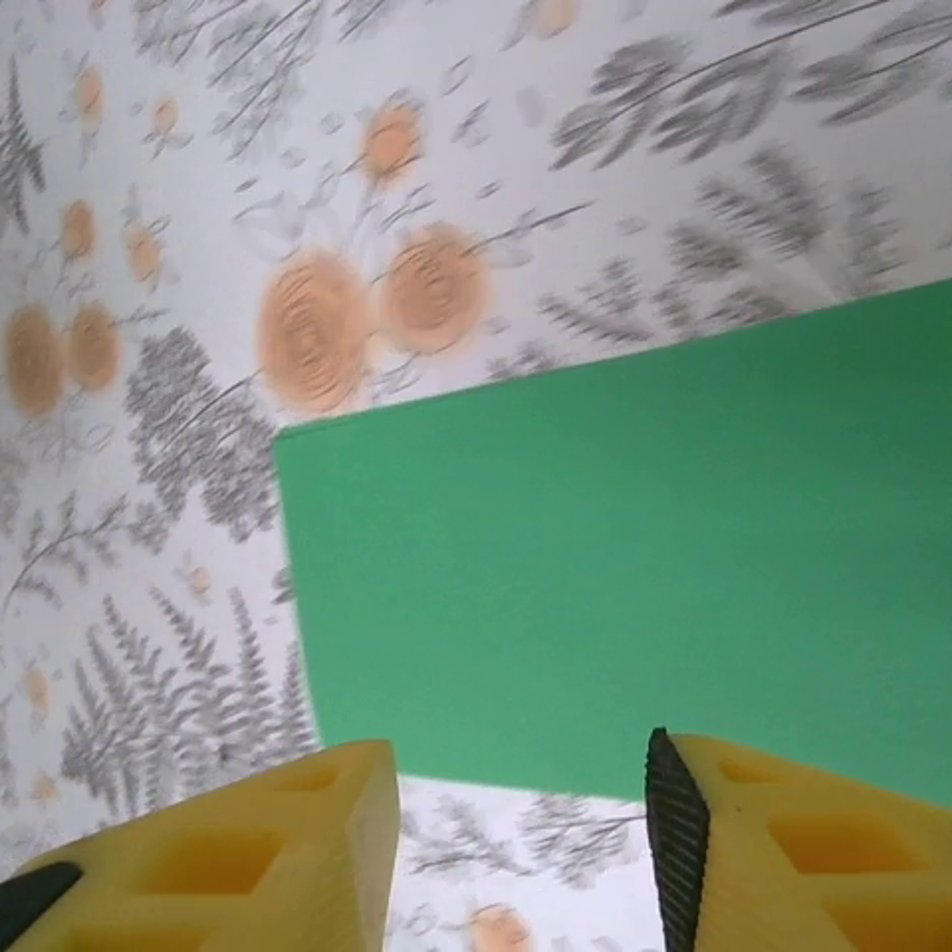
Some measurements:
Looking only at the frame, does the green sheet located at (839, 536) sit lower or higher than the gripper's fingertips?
The green sheet located at (839, 536) is higher in the frame.
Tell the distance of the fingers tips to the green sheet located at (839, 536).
I'd put it at 3.1 inches.
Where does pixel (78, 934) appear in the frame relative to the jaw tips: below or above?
Pixel (78, 934) appears below the jaw tips in the frame.
